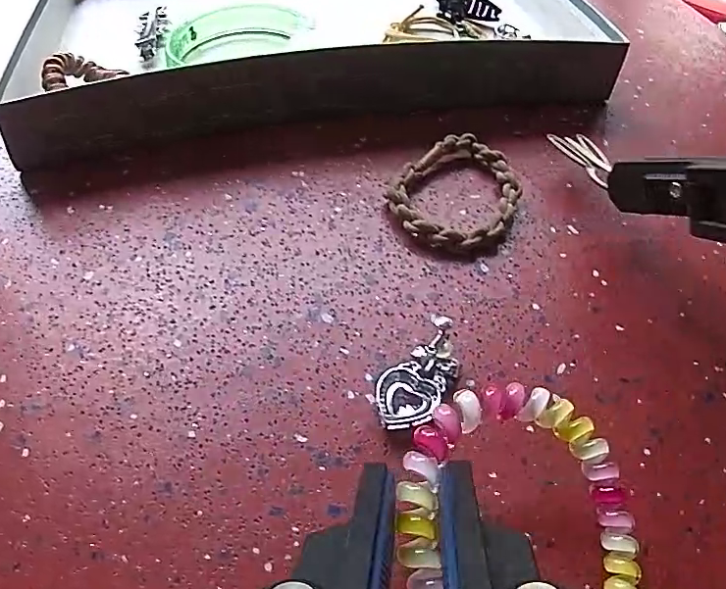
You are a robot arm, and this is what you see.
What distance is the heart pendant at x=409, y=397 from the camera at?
6.6 inches.
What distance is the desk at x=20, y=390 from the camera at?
6.6 inches.
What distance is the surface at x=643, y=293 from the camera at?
8.0 inches.
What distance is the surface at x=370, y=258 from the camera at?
8.1 inches.
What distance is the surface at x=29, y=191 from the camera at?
8.8 inches.
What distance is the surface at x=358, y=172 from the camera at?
9.3 inches.
